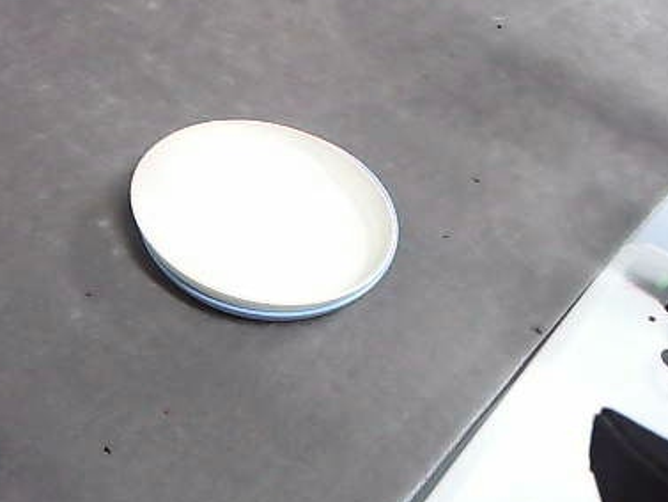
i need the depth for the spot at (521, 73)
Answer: The z-distance from the camera to the spot at (521, 73) is 838 mm.
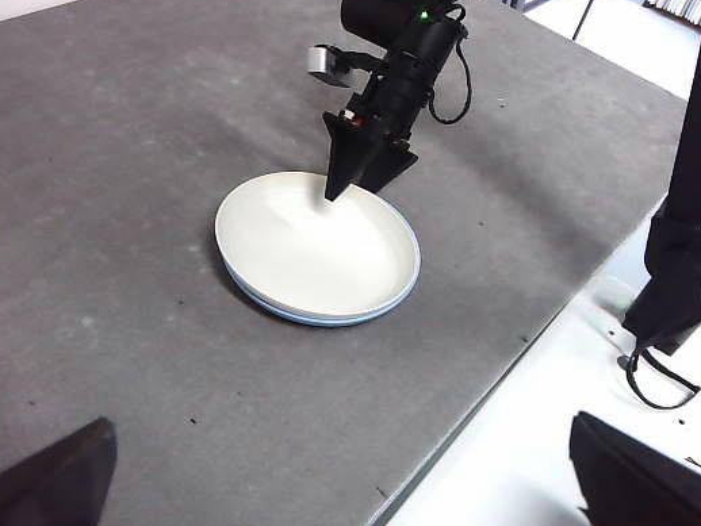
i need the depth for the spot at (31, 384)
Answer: The z-distance from the camera to the spot at (31, 384) is 486 mm.
